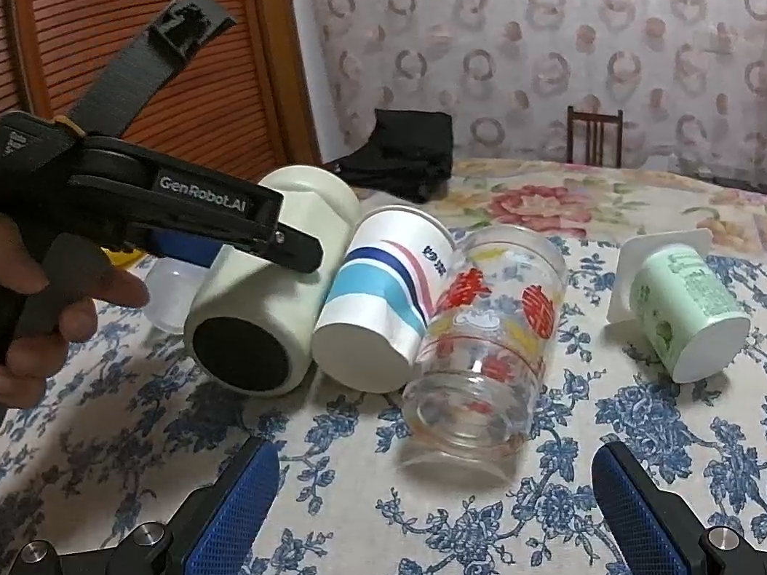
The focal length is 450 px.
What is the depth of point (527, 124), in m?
1.83
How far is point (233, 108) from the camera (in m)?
1.02
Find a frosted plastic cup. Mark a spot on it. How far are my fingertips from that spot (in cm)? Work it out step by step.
Where the fingertips would meet: at (439, 445), depth ≈ 12.9 cm
Frosted plastic cup: at (469, 398), depth ≈ 16.5 cm
Forward = object depth - fingertip depth = 16.5 - 12.9 = 3.6 cm
Right of the fingertips ≈ 1.1 cm
Down from the fingertips ≈ -0.8 cm
Distance = √(forward² + right² + down²) = √(3.6² + 1.1² + (-0.8)²) = 3.8 cm
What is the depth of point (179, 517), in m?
0.07
